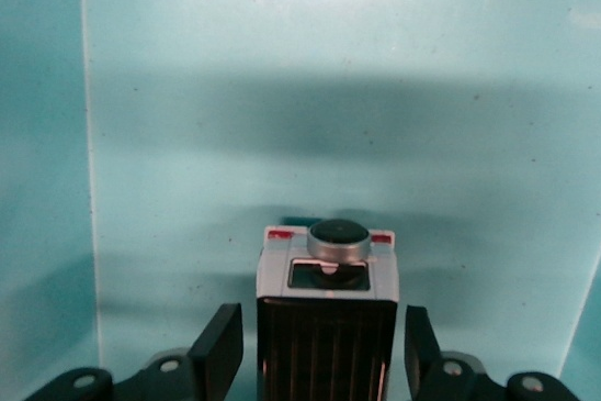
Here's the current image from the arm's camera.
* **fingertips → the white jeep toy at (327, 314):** 1.5 inches
